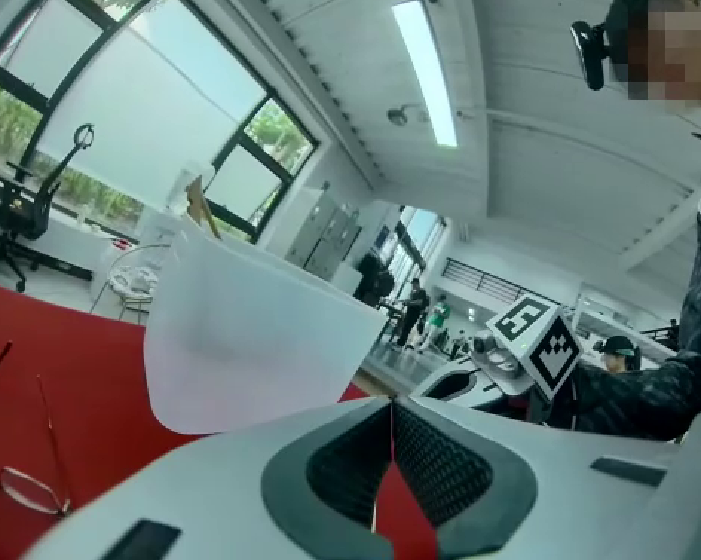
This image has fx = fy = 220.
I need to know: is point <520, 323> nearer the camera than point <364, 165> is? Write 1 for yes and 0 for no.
1

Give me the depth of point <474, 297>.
Its depth is about 3.89 metres.

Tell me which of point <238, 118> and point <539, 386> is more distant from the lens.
Point <238, 118>, I'd say.

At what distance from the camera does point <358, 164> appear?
Point <358, 164> sits about 3.33 metres away.

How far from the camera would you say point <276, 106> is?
Around 2.47 metres.

